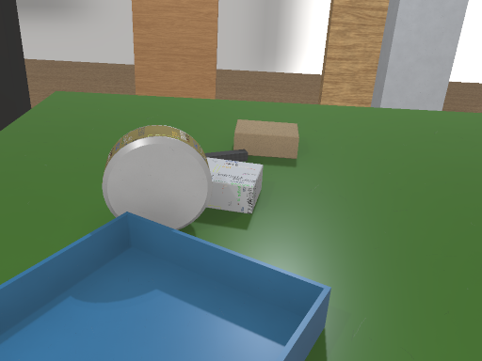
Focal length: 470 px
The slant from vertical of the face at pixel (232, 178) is 90°.
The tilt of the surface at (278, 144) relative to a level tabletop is 90°.
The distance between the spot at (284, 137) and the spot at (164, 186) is 21.1 centimetres.
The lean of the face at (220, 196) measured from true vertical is 0°.
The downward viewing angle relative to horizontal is 25°.
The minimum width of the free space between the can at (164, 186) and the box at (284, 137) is 14.5 centimetres.
